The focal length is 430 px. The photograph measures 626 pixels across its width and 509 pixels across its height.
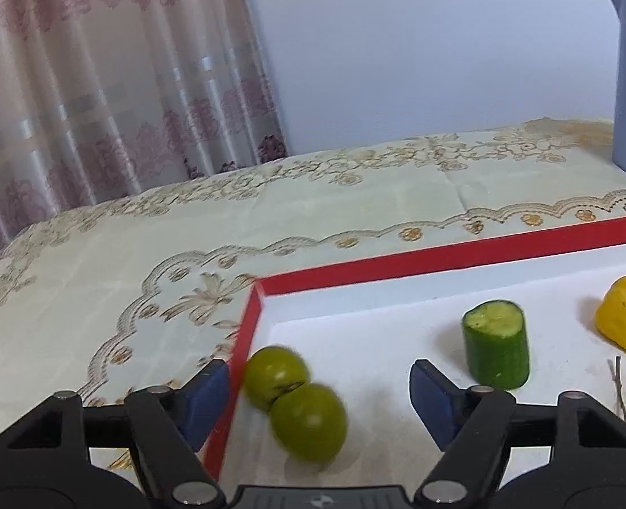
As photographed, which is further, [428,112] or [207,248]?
[428,112]

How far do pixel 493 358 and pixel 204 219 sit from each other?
0.353m

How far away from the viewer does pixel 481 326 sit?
0.600 ft

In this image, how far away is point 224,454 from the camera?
172 mm

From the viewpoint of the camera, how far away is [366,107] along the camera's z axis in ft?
3.787

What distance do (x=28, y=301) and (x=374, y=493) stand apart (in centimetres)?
46.3

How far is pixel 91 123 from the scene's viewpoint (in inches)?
32.61

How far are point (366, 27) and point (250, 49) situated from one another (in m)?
0.358

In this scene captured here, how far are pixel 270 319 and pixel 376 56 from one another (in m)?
1.005

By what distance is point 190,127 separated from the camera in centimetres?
107.6

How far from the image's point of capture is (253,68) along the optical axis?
1194 millimetres

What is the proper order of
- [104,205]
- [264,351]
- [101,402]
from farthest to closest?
1. [104,205]
2. [101,402]
3. [264,351]

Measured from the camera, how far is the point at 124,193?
36.10 inches

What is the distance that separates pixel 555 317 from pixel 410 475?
129 mm

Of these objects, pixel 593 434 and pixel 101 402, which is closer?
pixel 593 434

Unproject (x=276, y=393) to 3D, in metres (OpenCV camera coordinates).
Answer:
(-0.017, 0.065, 0.192)

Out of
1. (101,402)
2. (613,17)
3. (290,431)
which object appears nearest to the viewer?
(290,431)

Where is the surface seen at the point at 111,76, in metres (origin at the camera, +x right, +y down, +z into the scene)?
(-0.452, -0.401, 0.819)

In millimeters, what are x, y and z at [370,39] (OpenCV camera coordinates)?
(153, -583, 1043)

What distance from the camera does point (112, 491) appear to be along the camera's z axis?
2.18 inches

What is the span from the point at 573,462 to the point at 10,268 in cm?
63.6

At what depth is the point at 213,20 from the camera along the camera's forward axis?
3.500 ft

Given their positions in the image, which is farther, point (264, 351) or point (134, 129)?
point (134, 129)
